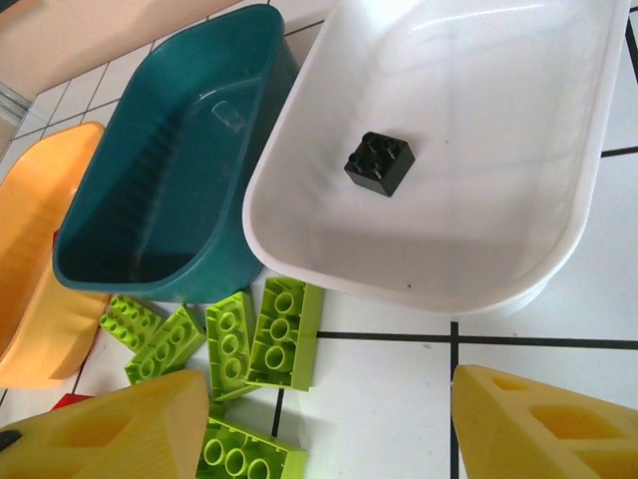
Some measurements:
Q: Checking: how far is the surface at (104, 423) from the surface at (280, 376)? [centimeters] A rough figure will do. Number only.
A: 16
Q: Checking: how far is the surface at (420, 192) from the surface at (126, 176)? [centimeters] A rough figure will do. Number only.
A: 25
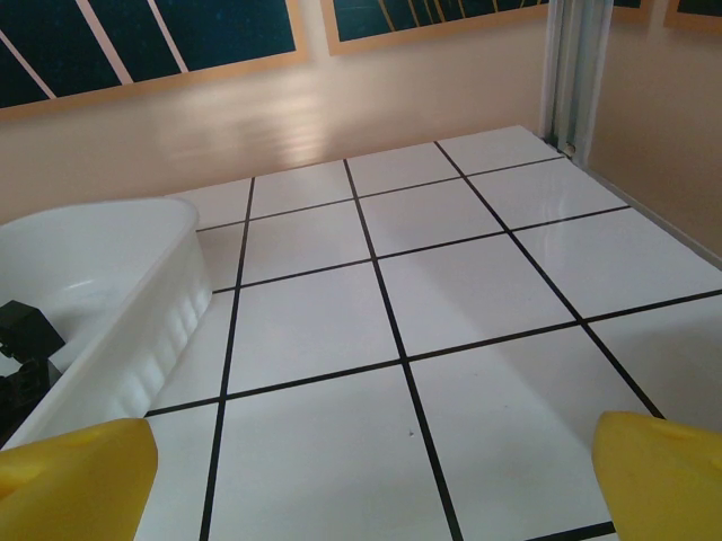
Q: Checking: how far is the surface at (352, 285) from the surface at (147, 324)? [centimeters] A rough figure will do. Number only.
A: 13
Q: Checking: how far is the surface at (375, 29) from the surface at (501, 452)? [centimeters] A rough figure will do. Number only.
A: 39
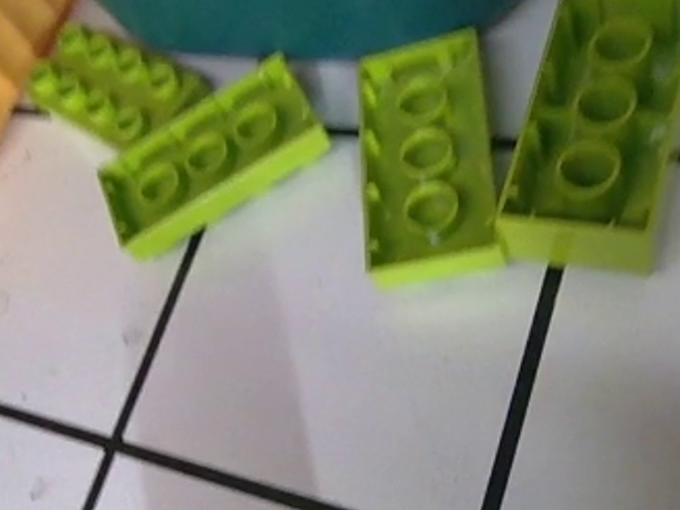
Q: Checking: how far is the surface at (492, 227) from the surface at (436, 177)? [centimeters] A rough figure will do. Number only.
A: 2
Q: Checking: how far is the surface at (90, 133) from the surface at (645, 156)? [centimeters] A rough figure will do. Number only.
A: 17
